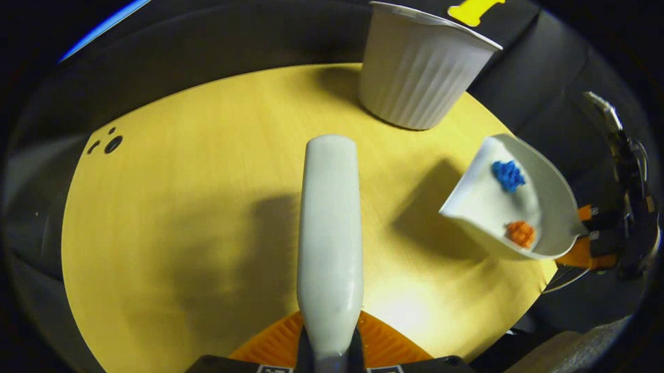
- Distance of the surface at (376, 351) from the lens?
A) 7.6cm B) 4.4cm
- A
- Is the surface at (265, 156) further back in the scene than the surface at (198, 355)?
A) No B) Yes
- B
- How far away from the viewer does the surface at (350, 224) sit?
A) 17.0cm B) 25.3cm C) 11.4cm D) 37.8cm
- C
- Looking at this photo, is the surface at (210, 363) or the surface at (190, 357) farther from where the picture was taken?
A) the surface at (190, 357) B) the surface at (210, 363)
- A
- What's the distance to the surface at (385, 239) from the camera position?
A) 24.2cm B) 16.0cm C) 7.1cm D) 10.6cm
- A
